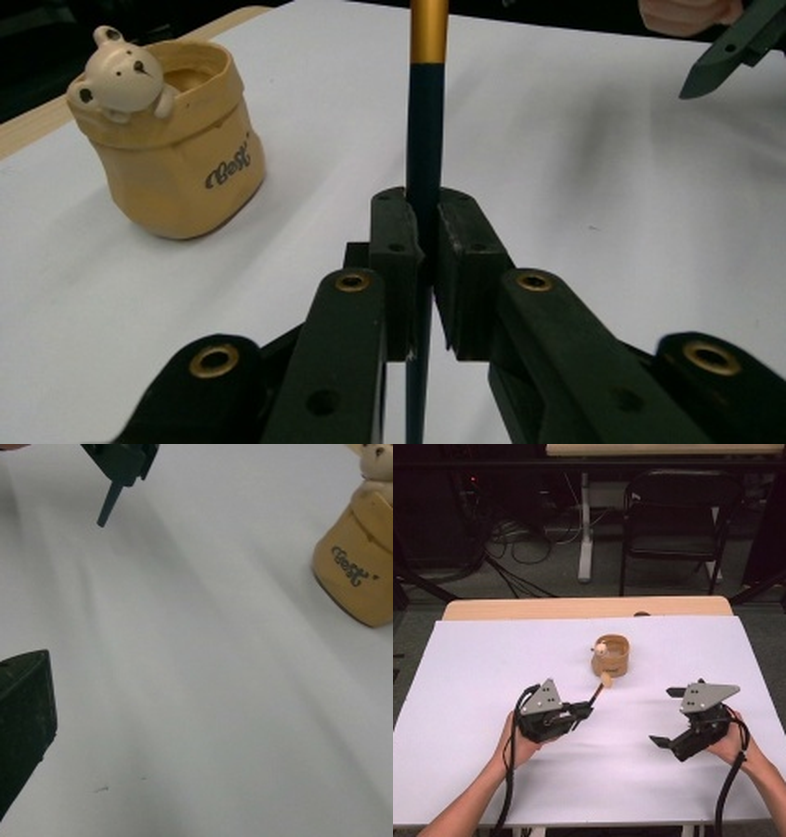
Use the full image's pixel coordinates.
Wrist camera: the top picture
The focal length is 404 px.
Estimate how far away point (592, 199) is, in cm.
23.7
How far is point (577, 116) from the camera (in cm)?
29.8
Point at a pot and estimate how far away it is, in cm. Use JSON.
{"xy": [175, 156], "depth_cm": 18.6}
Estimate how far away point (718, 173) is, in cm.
25.1
